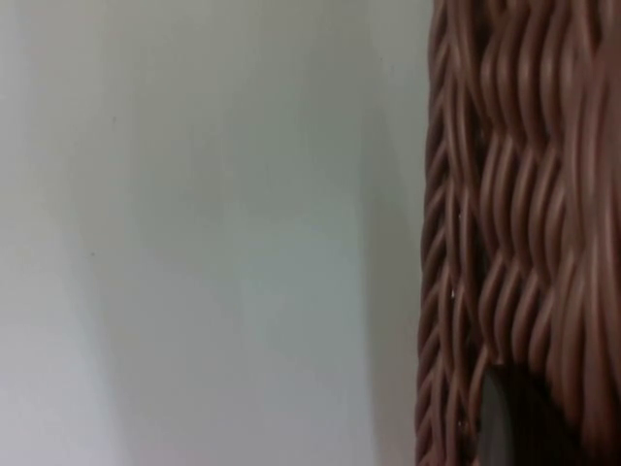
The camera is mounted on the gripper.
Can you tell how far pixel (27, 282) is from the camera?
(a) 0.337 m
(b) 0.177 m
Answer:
(b)
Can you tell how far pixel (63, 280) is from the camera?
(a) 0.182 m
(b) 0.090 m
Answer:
(a)
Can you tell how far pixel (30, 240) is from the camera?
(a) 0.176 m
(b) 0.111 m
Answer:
(a)
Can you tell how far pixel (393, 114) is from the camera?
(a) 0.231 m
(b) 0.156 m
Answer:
(a)
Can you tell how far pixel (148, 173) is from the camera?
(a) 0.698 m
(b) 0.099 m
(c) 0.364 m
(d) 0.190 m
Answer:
(d)
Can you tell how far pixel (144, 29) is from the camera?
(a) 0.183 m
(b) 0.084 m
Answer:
(a)
